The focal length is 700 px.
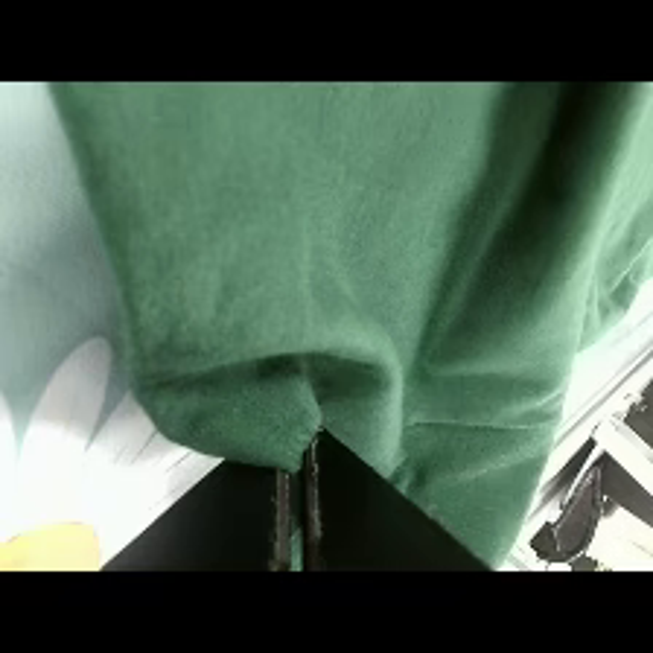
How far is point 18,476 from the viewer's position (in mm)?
119
